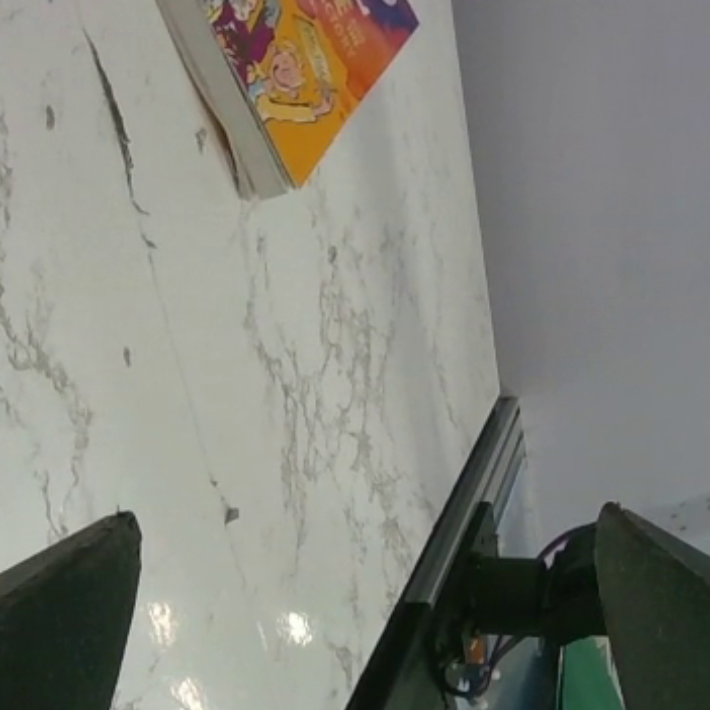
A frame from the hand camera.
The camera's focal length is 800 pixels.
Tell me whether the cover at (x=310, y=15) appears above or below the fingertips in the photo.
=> Above.
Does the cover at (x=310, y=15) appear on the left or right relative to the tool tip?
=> Left.
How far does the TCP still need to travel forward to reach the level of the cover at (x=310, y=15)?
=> ~11.7 inches.
